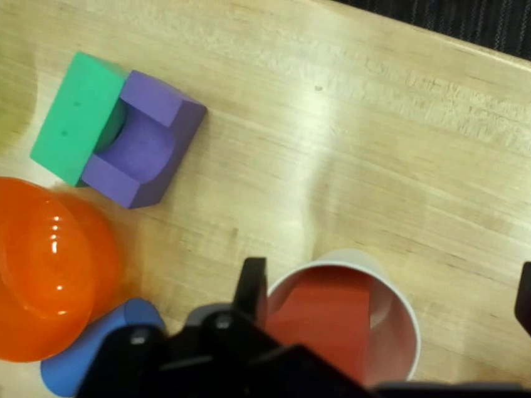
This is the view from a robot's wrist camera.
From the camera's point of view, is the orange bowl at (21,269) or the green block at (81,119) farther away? The farther one is the orange bowl.
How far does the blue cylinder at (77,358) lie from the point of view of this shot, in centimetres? Close to 29.7 cm.
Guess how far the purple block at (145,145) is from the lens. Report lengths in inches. That's 11.6 in.
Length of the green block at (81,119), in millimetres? around 78 mm
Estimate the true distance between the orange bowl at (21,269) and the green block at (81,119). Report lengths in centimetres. Somewhere around 13.3 cm.
